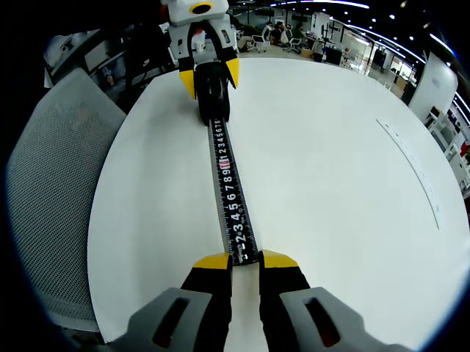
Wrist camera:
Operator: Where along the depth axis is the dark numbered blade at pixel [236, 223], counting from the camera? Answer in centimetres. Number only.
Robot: 13.0
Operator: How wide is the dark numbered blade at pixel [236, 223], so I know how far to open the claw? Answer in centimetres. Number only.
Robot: 2.5
